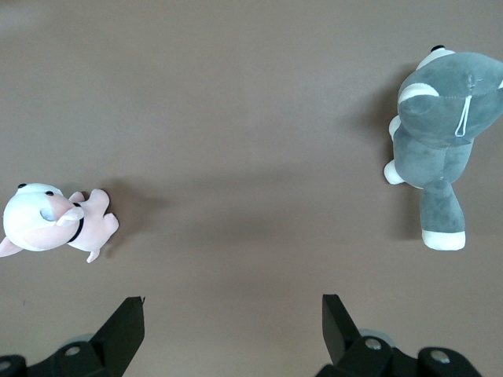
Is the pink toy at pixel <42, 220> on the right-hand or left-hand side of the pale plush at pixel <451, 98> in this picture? left
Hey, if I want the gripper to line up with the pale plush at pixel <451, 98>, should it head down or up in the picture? up
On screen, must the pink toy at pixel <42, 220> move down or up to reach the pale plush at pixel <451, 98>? up
